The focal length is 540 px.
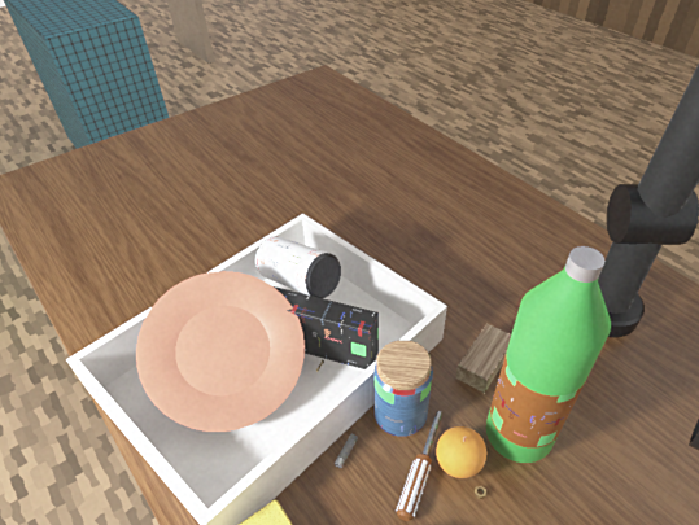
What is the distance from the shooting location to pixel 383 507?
0.617m

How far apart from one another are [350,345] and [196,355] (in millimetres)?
199

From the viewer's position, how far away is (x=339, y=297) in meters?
0.858

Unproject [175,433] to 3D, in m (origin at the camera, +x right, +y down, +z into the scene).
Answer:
(-0.222, 0.222, 0.698)

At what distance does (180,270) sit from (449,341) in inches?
18.18

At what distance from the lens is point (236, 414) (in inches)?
26.57

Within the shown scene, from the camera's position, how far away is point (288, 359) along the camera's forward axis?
0.706 metres

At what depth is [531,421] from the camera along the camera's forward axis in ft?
1.907

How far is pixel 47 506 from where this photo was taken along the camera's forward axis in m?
1.418

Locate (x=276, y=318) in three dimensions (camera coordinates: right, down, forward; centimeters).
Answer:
(-9.6, 7.7, 72.1)

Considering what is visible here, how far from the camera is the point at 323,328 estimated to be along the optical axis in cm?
72.2

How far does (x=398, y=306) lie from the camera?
813mm

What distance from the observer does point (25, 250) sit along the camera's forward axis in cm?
97.0

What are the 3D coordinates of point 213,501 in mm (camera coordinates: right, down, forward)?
(-159, 283, 631)
